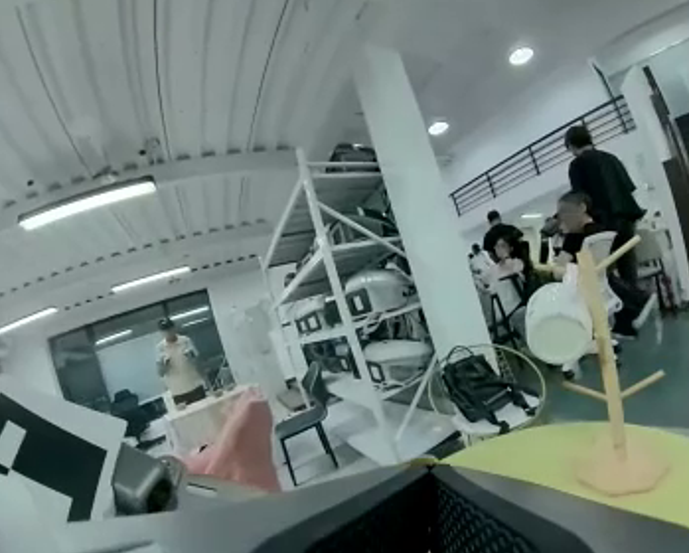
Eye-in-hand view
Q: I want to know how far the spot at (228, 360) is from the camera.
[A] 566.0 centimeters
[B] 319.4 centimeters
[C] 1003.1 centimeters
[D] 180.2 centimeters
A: A
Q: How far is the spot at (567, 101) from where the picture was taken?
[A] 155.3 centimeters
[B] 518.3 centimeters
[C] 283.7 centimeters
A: B
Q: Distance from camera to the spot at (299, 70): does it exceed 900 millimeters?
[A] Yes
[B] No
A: A
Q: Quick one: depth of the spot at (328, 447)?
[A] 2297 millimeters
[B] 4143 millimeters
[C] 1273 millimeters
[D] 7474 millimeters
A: A
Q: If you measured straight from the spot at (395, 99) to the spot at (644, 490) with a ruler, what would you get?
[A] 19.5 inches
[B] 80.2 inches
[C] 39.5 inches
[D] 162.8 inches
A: B
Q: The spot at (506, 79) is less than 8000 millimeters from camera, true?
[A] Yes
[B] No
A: A
